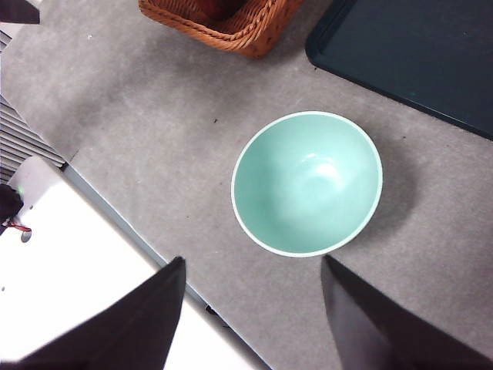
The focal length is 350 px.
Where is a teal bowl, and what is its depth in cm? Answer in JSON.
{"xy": [306, 181], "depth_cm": 32.7}
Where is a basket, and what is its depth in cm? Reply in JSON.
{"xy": [249, 34], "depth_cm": 33.4}
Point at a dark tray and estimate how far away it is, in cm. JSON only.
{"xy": [421, 53], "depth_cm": 32.1}
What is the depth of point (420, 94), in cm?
30.9
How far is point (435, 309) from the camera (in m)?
0.26
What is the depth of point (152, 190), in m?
0.40
